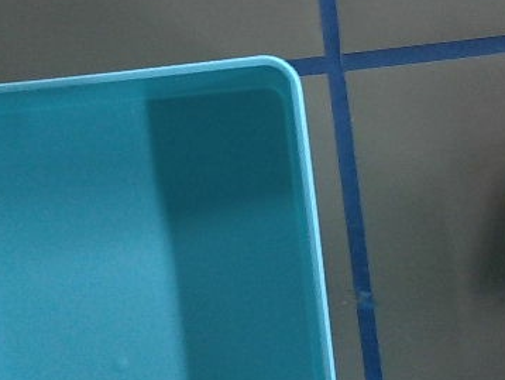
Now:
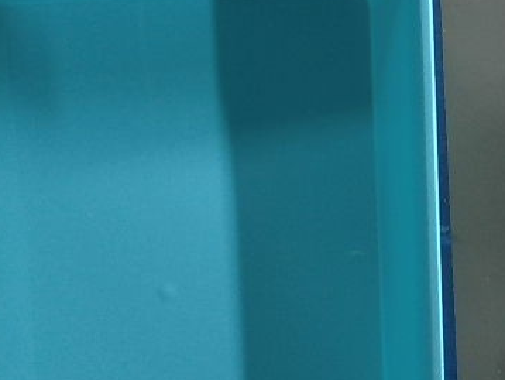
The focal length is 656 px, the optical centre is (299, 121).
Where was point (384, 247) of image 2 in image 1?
[311, 316]
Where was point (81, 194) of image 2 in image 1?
[41, 281]
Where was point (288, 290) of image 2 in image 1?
[229, 358]
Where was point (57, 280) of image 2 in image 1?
[24, 359]
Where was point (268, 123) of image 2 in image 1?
[203, 209]
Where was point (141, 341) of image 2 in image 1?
out of view
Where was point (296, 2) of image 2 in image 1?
[222, 102]
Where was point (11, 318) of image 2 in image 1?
out of view
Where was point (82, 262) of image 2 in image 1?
[45, 341]
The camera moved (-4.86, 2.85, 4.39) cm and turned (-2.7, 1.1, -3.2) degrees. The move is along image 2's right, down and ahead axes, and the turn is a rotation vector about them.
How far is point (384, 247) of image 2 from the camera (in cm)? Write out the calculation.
Same point in image 1: (311, 316)
Lens distortion: small
Without the rotation = (311, 316) rotated by (2.7, -1.1, 3.2) degrees = (288, 283)
Disparity in x = 288 - 384 = -96 px
Pixels from centre = 288 - 299 = -11 px
Depth = (focal length * move right - pixels from centre * move ahead) / disparity = (656 * (-4.86) - (-11) * 4.39) / (-96) = (-3188.16 - (-48.29)) / (-96) = -3139.87 / (-96) = 32.7 cm
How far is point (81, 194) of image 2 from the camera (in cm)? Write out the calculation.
Same point in image 1: (41, 281)
Lens distortion: small
Without the rotation = (41, 281) rotated by (2.7, -1.1, 3.2) degrees = (21, 235)
Disparity in x = 21 - 81 = -60 px
Pixels from centre = 21 - 299 = -278 px
Depth = (focal length * move right - pixels from centre * move ahead) / disparity = (656 * (-4.86) - (-278) * 4.39) / (-60) = (-3188.16 - (-1220.42)) / (-60) = -1967.74 / (-60) = 32.8 cm
